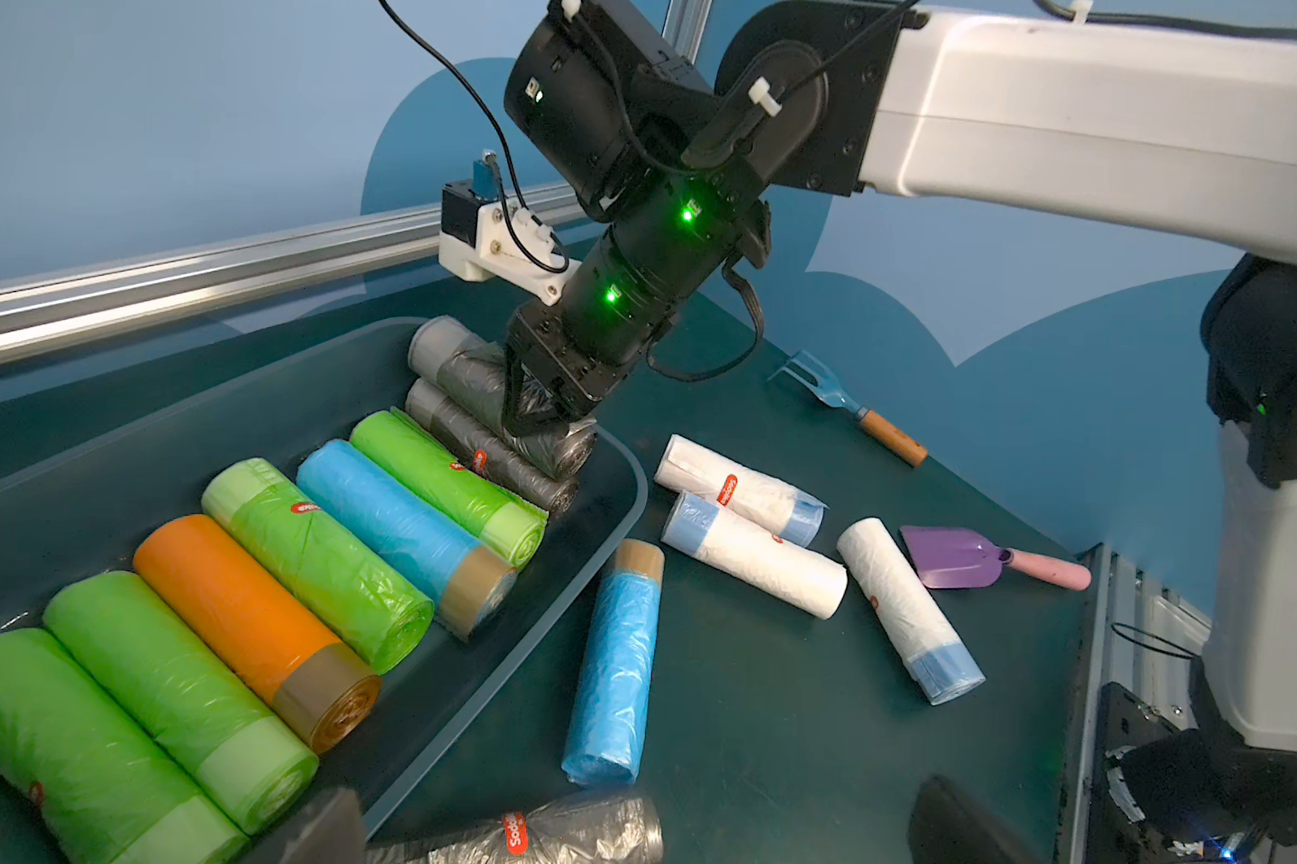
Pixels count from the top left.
Which would survive longer if the image were gradually cropped from the left: the blue roll @ 606,734 or the boxed green roll @ 362,598?
the blue roll

If the image were rotated 180 degrees, which side of the boxed green roll @ 362,598 would the blue roll @ 606,734 be on, left or right?
left

With image rows numbered from the top starting at zero, is the row number of the boxed green roll @ 362,598 smaller than that of the blue roll @ 606,734?
yes

